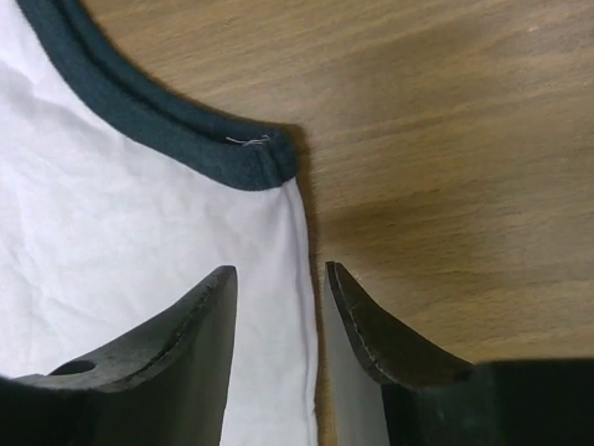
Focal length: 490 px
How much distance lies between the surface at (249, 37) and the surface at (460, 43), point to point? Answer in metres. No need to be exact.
About 0.07 m apart.
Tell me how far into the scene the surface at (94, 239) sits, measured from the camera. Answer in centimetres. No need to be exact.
21 cm.
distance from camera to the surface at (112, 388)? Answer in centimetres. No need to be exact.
6 cm.
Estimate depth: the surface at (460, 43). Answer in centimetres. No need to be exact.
Looks like 15 cm.
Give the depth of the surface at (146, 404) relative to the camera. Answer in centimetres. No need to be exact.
Depth: 6 cm.
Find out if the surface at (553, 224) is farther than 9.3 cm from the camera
Yes.
